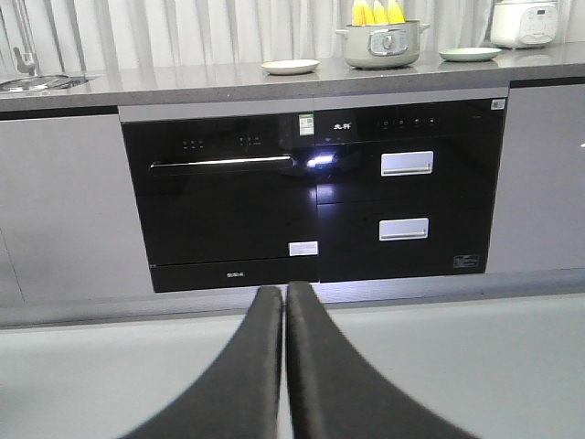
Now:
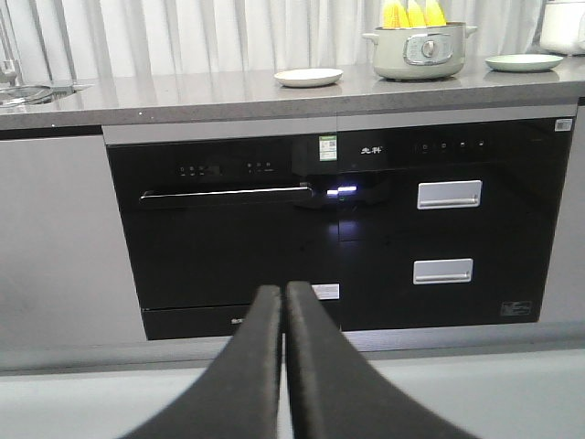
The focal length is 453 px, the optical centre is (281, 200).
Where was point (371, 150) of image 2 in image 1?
[342, 126]
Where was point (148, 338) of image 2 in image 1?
[155, 291]
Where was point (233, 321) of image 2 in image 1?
[228, 275]
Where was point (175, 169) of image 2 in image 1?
[179, 143]
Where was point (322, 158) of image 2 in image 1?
[301, 133]
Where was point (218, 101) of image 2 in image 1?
[214, 85]
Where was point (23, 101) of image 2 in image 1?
[46, 87]
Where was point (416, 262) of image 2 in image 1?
[381, 222]
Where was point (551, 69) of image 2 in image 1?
[492, 59]
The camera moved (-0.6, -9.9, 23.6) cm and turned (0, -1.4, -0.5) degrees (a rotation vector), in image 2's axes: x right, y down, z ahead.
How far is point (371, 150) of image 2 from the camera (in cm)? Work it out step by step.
In image 1: (342, 126)
Lens distortion: small
Corrected for the turn = (342, 126) rotated by (0, 1.4, 0.5) degrees = (354, 126)
Parallax in y = 126 - 150 = -24 px
Pixels from centre = 126 - 200 = -74 px
Depth = (focal length * move down - pixels from centre * move ahead) / parallax = (453 * (-9.9) - (-74) * 23.6) / (-24) = (-4484.7 - (-1746.4)) / (-24) = -2738.3 / (-24) = 114.1 cm
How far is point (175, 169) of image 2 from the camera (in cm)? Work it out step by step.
In image 1: (179, 143)
Lens distortion: small
Corrected for the turn = (179, 143) rotated by (0, 1.4, 0.5) degrees = (191, 142)
Parallax in y = 142 - 169 = -27 px
Pixels from centre = 142 - 200 = -58 px
Depth = (focal length * move down - pixels from centre * move ahead) / parallax = (453 * (-9.9) - (-58) * 23.6) / (-27) = (-4484.7 - (-1368.8)) / (-27) = -3115.9 / (-27) = 115.4 cm
